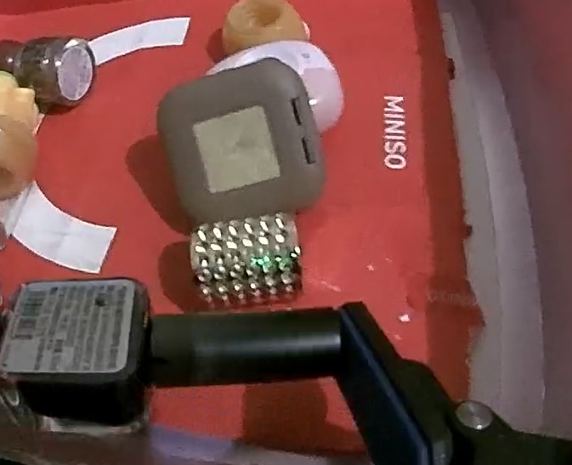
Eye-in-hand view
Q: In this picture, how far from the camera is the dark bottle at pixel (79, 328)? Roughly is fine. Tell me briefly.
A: Its depth is about 104mm.
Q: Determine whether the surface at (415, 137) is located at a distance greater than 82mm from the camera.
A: yes
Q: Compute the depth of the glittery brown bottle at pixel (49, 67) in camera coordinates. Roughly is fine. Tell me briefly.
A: Roughly 192mm.
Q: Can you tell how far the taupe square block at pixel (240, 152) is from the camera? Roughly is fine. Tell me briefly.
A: Estimated at 156mm.
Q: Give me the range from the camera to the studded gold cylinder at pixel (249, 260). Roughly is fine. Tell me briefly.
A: About 142mm from the camera.
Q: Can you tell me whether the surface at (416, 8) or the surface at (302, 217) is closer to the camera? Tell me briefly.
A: The surface at (302, 217), by the look of it.
